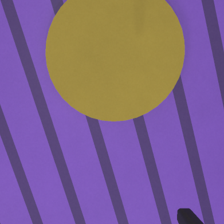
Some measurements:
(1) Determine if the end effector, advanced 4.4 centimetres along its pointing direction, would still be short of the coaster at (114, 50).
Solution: yes
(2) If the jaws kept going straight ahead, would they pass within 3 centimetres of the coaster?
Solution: no
